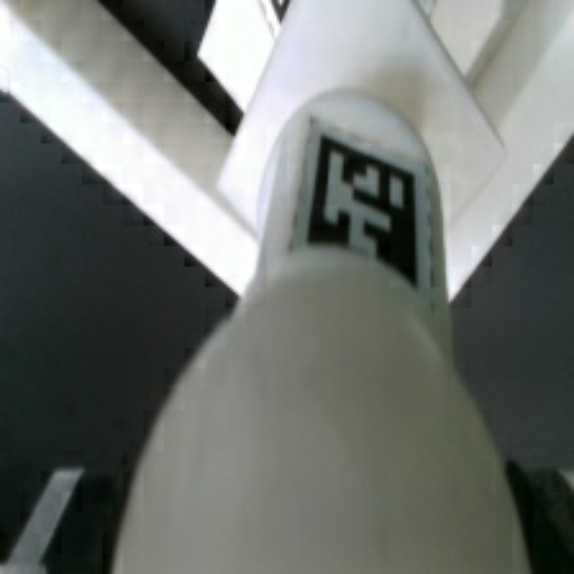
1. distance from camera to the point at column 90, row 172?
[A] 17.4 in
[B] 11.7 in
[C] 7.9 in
C
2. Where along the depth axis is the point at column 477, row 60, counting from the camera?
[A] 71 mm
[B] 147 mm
B
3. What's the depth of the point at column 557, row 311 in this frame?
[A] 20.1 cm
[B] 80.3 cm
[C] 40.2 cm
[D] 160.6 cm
A
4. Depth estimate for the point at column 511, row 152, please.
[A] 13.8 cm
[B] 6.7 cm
A
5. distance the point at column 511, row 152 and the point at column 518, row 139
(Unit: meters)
0.003 m.
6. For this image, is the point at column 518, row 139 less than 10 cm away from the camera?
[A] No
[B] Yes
A
